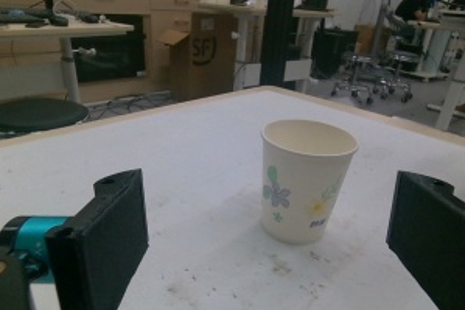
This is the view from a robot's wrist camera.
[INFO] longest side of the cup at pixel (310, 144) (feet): 0.3
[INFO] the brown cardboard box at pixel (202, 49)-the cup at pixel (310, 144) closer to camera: cup
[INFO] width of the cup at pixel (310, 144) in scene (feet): 0.2
